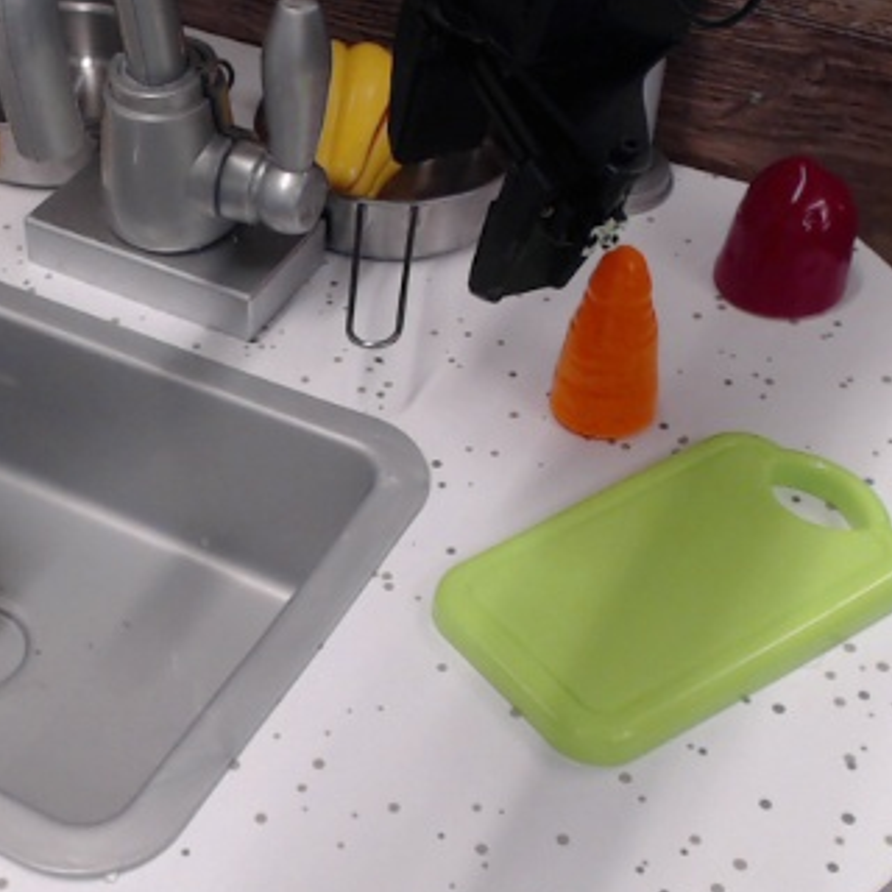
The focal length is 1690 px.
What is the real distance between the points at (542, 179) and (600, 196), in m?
0.015
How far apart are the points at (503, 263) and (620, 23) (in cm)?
6.3
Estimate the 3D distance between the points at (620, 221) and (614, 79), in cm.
3.4
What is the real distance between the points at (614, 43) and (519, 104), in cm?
2.8
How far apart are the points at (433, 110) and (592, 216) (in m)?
0.079
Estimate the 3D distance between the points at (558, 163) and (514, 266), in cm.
3.0
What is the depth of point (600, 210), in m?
0.400
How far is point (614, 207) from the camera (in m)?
0.405
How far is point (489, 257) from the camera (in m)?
0.430
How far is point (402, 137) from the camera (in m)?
0.468
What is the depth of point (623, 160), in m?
0.388
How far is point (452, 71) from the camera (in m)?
0.457
